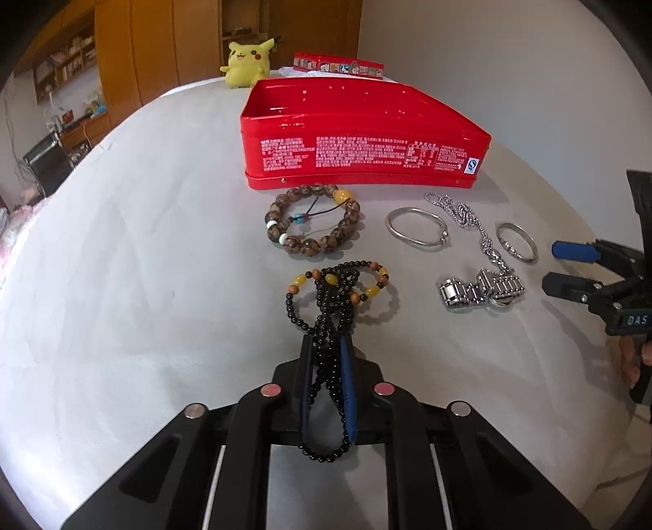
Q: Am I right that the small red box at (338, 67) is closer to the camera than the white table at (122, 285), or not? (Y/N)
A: N
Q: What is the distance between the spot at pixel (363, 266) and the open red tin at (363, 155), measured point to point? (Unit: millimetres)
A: 106mm
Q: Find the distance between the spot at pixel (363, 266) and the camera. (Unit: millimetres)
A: 155mm
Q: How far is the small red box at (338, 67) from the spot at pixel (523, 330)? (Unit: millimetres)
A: 798mm
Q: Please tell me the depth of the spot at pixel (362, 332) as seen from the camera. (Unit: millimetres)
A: 129mm
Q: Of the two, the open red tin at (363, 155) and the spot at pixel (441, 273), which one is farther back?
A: the open red tin at (363, 155)
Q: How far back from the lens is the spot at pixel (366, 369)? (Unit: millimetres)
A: 92mm
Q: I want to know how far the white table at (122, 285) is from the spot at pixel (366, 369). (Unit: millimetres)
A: 168mm
